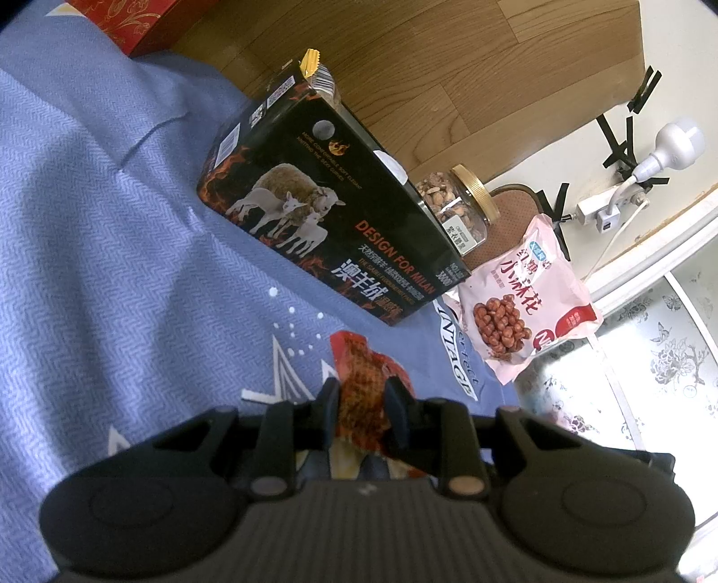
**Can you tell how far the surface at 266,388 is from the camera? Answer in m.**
Estimated at 0.134 m.

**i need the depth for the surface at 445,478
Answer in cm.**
Approximately 6.2 cm.

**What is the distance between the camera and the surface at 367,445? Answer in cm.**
That's 15.3 cm.

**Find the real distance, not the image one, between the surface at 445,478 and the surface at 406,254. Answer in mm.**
Close to 179 mm.

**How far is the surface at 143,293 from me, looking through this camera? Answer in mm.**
The depth is 100 mm.

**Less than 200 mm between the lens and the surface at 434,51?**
Nope.

